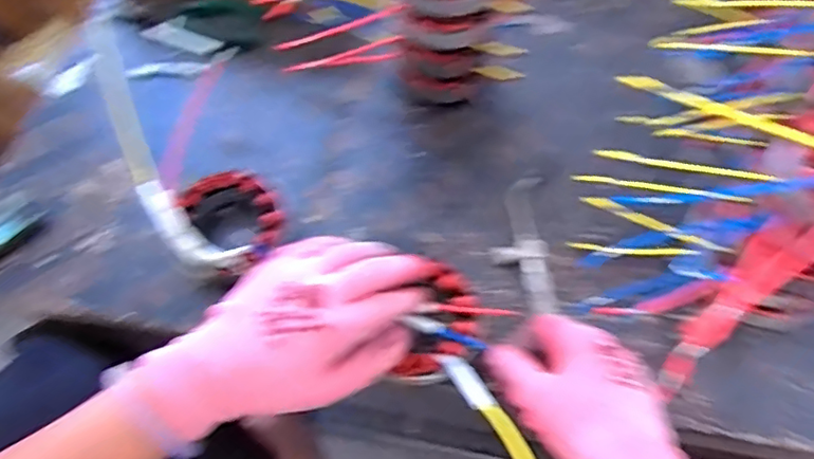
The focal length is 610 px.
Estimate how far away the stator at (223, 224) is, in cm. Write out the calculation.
Endpoints: (150, 218), (286, 218)
Physical size ≈ 10.4 cm
Size in pixels = 286 − 150 = 136 px
Depth = focal length × physical size ÷ size in pixels = 610 × 10.4 ÷ 136 = 46.6 cm
